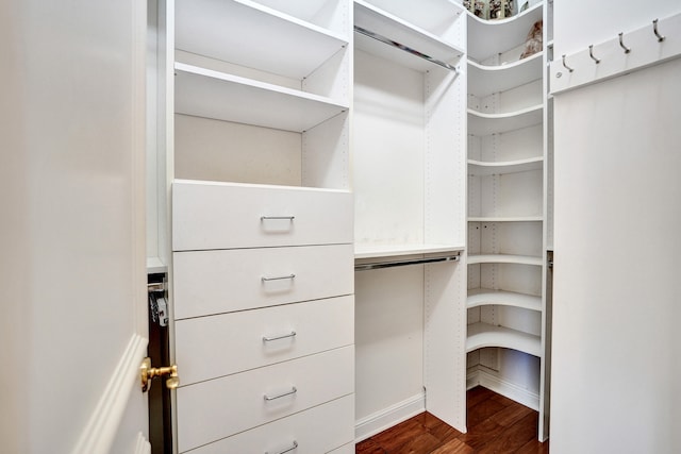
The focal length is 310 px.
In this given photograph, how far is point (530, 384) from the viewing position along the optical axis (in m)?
2.09

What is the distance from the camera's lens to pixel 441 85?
1900 millimetres

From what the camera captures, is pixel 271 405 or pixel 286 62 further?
pixel 286 62

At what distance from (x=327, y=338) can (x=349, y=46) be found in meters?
1.20

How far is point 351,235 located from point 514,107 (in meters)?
1.68

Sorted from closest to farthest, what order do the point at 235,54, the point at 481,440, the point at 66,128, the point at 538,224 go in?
the point at 66,128, the point at 235,54, the point at 481,440, the point at 538,224

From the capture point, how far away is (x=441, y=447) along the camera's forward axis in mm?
1707

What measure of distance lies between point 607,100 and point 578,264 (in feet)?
1.89

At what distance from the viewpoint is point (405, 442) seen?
1.76 m

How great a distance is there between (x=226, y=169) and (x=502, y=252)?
1954mm

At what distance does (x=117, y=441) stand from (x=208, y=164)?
114 centimetres

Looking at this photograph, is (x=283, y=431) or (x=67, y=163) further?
(x=283, y=431)

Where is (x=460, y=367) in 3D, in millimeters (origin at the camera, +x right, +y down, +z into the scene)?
(690, 810, 1803)

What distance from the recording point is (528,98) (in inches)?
81.7

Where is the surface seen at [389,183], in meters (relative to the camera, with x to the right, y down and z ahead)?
(0.30, -0.26, 1.90)

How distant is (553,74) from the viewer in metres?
1.19

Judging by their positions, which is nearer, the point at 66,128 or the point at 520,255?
the point at 66,128

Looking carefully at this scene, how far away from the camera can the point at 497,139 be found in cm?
226

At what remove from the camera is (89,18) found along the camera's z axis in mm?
345

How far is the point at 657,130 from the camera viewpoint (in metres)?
0.96

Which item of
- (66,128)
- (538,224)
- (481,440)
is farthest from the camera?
(538,224)

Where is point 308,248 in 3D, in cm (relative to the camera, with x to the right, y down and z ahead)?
(-12, 8, 118)

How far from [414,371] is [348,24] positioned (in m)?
1.98
